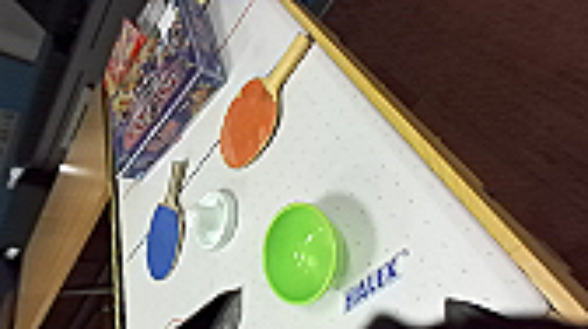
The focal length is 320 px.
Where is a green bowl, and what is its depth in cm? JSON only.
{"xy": [302, 253], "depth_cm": 39.6}
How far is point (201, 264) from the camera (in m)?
0.560
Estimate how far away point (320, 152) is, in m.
0.427
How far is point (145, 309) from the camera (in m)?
0.684
